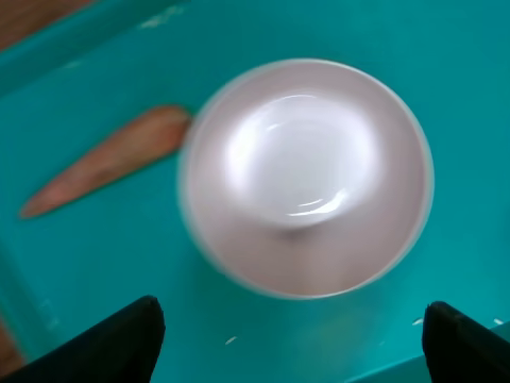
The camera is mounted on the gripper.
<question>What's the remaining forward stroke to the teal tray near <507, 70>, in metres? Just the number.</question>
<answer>0.141</answer>
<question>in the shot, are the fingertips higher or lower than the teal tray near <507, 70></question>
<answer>Lower</answer>
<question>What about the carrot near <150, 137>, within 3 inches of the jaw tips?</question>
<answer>No</answer>
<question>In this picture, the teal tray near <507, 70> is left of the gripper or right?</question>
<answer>right</answer>
